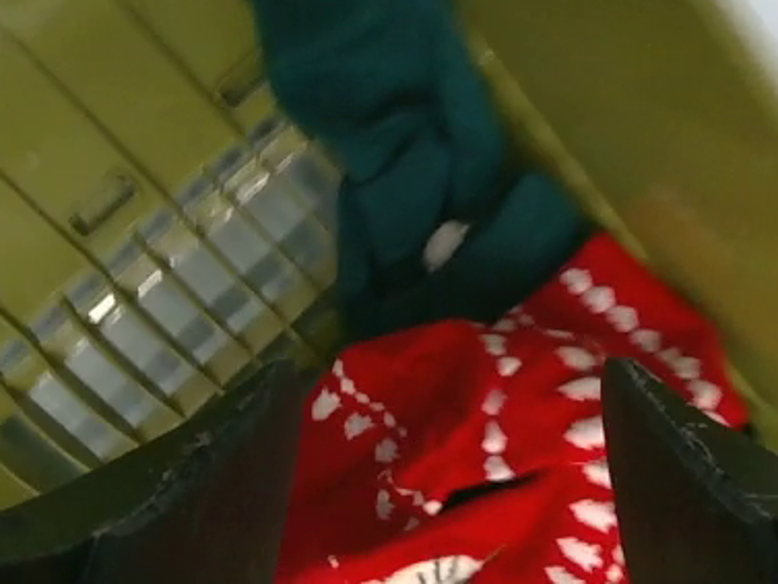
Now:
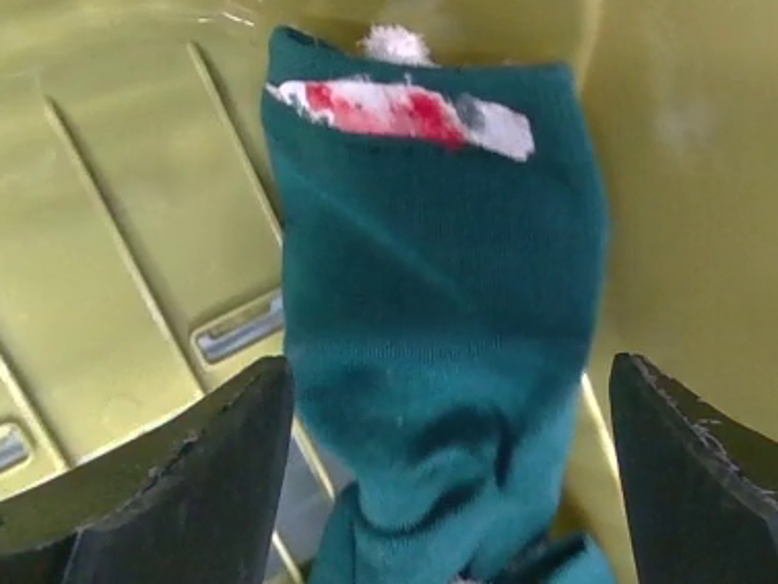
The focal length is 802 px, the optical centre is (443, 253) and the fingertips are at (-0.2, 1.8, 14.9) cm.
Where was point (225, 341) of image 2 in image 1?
[240, 93]
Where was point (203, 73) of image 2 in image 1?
out of view
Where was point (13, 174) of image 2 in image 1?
[76, 14]
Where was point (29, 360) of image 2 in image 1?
[122, 134]
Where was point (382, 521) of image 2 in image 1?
[368, 173]
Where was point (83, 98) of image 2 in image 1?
out of view
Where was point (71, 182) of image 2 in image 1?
[107, 6]
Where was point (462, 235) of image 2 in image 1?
out of view
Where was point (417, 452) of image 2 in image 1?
[371, 120]
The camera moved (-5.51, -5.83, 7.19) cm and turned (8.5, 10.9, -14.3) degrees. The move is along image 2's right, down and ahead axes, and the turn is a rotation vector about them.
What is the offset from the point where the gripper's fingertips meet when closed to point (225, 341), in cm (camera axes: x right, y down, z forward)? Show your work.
Same point in image 1: (240, 93)
Lens distortion: small
Without the rotation = (240, 93) rotated by (-8.5, -10.9, 14.3) degrees = (110, 141)
Disparity in y = 141 − 341 = -200 px
Pixels from centre = 141 − 253 = -112 px
Depth = (focal length × move down − pixels from centre × move ahead) / disparity = (802 × (-5.83) − (-112) × 7.19) / (-200) = (-4675.66 − (-805.28)) / (-200) = -3870.38 / (-200) = 19.4 cm
Right of the camera = (x − centre x) × depth / focal length = (225 − 443) × 19.4 / 802 = -5.3 cm
Down from the camera = (y − centre y) × depth / focal length = (341 − 253) × 19.4 / 802 = 2.1 cm
From the fingertips = (right, down, depth) − fingertips = (-5.3, 2.1, 19.4) − (-0.2, 1.8, 14.9) = (-5.1, 0.3, 4.5) cm
Between the fingers? no
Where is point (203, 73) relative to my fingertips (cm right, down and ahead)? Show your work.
Same point in image 1: out of view, so can't triangulate
Depth by eye ≈ 18.2 cm
Right of the camera = (x − centre x) × depth / focal length = (203 − 443) × 18.2 / 802 = -5.4 cm
Down from the camera = (y − centre y) × depth / focal length = (73 − 253) × 18.2 / 802 = -4.1 cm
From the fingertips = (right, down, depth) − fingertips = (-5.4, -4.1, 18.2) − (-0.2, 1.8, 14.9) = (-5.2, -5.9, 3.3) cm
Between the fingers? no
